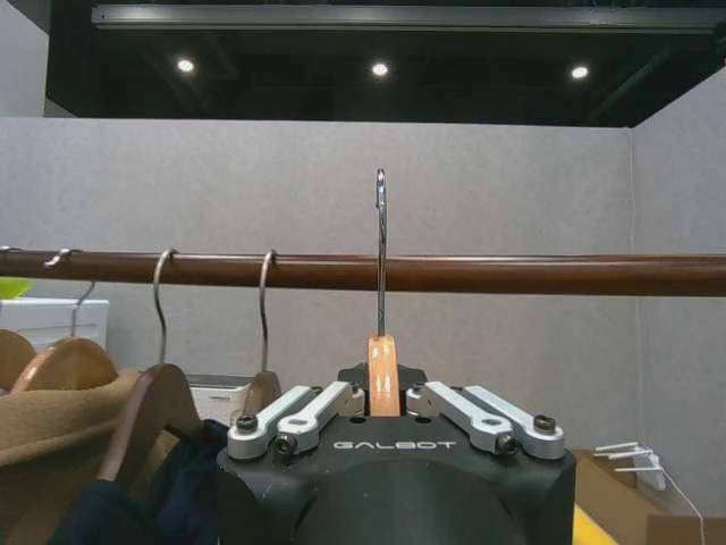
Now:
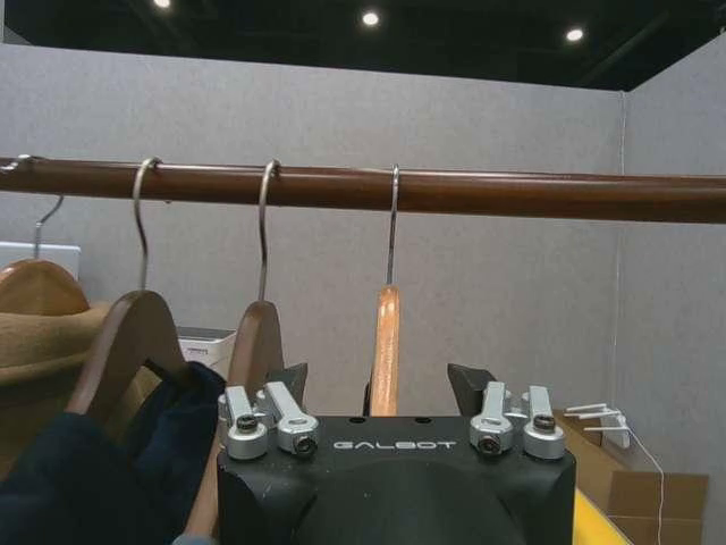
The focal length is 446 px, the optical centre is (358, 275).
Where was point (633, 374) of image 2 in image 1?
[663, 410]
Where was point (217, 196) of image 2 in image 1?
[225, 281]
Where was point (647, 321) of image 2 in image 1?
[672, 355]
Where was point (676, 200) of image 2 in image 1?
[622, 277]
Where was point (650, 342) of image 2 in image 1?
[677, 377]
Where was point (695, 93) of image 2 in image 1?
[699, 128]
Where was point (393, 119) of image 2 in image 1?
[403, 166]
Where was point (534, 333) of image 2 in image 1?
[556, 370]
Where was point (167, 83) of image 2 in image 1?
[189, 143]
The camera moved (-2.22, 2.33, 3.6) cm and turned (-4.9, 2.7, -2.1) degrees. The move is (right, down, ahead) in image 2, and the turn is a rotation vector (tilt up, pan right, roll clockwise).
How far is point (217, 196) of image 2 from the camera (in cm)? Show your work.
In image 1: (225, 281)
Lens distortion: small
Without the rotation = (225, 281) rotated by (4.9, -2.7, 2.1) degrees = (202, 237)
Disparity in y = 237 - 196 = 41 px
Pixels from centre = 237 - 275 = -38 px
Depth = (focal length × move down - pixels from centre × move ahead) / disparity = (446 × 2.33 - (-38) × 3.6) / 41 = (1039.18 - (-136.8)) / 41 = 1175.98 / 41 = 28.7 cm
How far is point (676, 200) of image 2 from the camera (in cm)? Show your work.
In image 1: (622, 277)
Lens distortion: small
Without the rotation = (622, 277) rotated by (4.9, -2.7, 2.1) degrees = (595, 248)
Disparity in x = 595 - 676 = -81 px
Pixels from centre = 595 - 358 = 237 px
Depth = (focal length × move right - pixels from centre × move ahead) / disparity = (446 × (-2.22) - 237 × 3.6) / (-81) = (-990.12 - 853.2) / (-81) = -1843.32 / (-81) = 22.8 cm
